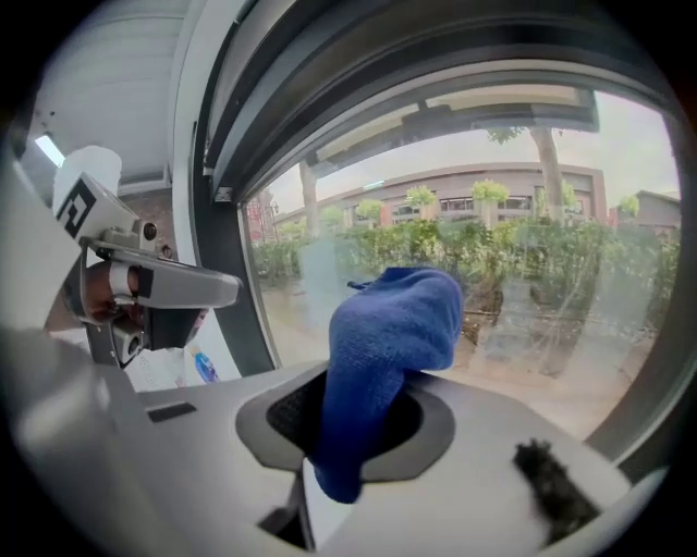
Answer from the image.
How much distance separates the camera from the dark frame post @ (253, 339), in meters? The dark frame post @ (253, 339) sits about 0.47 meters away.
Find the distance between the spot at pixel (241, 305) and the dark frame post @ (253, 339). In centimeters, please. About 12 centimeters.
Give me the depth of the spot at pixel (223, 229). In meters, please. Close to 0.37 meters.
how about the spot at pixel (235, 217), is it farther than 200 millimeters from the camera yes
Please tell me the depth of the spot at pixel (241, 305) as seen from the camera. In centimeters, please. I'd estimate 43 centimeters.
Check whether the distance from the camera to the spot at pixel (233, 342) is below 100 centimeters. yes
